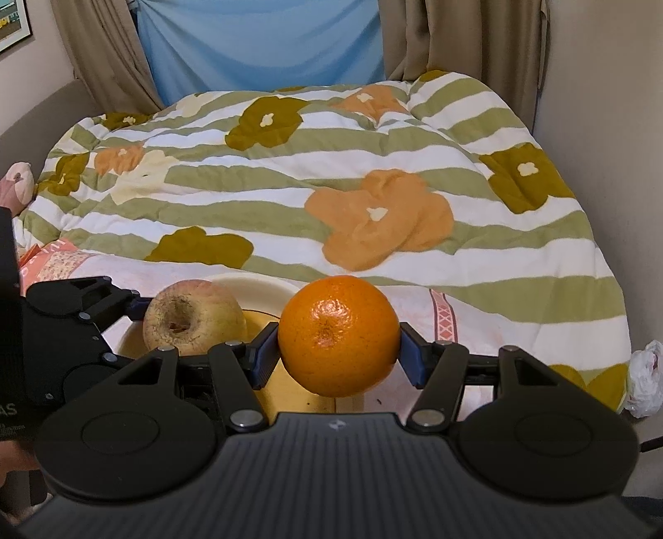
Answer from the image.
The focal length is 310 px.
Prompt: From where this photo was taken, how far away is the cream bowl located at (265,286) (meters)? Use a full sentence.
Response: The camera sees the cream bowl located at (265,286) at a depth of 0.230 meters.

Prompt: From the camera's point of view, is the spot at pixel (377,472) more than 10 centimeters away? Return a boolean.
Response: false

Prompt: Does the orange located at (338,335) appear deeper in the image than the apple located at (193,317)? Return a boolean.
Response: false

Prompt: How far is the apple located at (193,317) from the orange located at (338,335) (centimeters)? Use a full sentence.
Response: The 3D distance between the apple located at (193,317) and the orange located at (338,335) comes to 11.1 centimeters.

